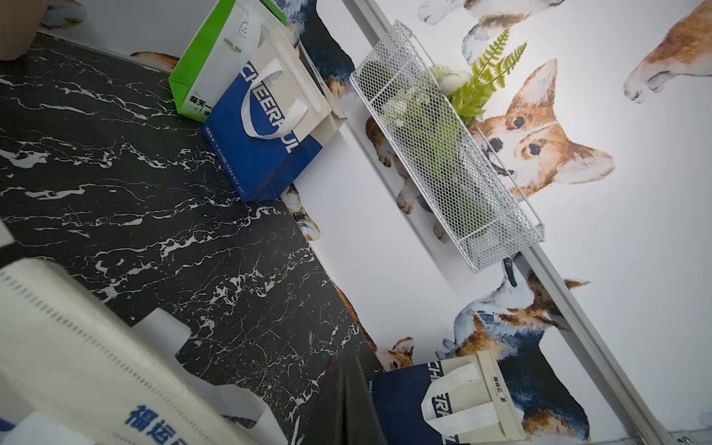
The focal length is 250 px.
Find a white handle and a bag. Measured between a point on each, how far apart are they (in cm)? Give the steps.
White handle: pixel (297, 110), depth ≈ 46.0 cm
Bag: pixel (273, 98), depth ≈ 49.1 cm
Gap across the image ≈ 6.5 cm
Depth gap = 49.1 − 46.0 = 3.1 cm
Straight-line distance = √(gap across the image² + depth gap²) = √(6.5² + 3.1²) = 7.2 cm
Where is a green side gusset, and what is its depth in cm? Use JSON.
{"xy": [186, 71], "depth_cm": 51.9}
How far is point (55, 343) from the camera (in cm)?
9.5
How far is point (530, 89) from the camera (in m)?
0.438
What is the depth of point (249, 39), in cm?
47.8
